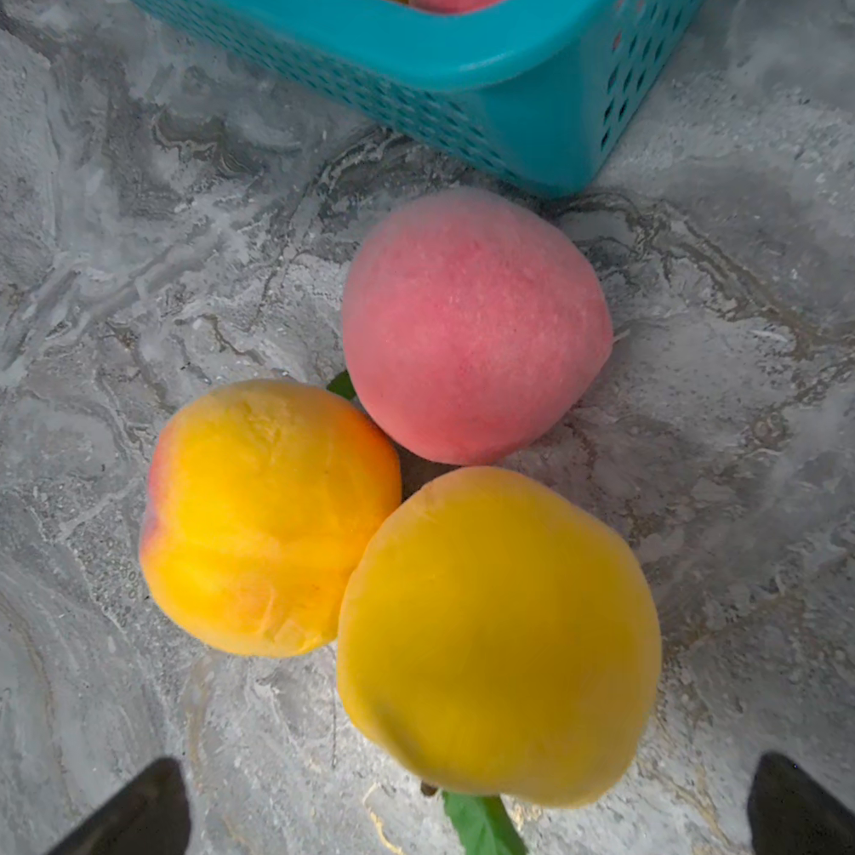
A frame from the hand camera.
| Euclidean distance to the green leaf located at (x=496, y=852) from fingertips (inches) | 2 |
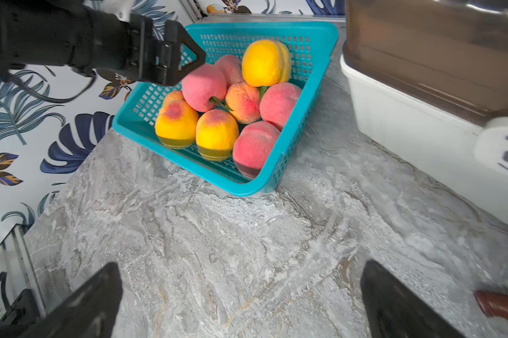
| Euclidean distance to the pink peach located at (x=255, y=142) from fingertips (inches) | 10 |
